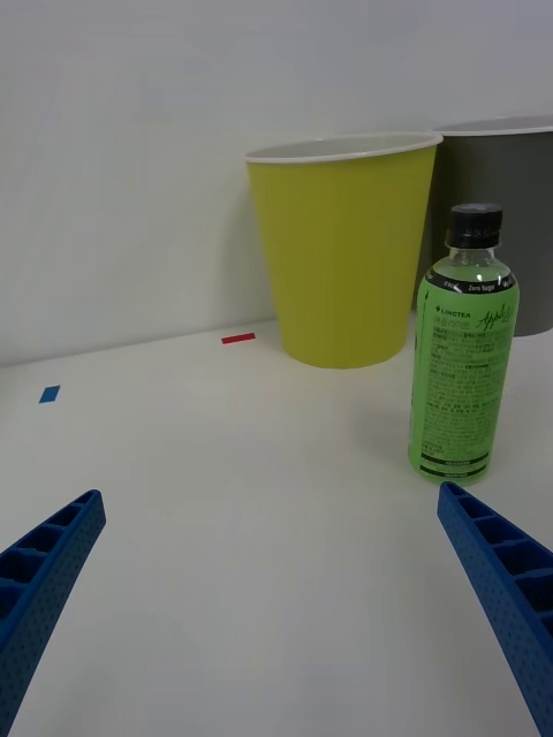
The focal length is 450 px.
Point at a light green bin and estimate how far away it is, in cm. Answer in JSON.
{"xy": [345, 248], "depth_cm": 44.2}
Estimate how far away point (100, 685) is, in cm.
24.6
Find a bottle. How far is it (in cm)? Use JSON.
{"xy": [462, 358], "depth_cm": 29.4}
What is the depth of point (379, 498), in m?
0.35
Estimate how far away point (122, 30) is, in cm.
47.4
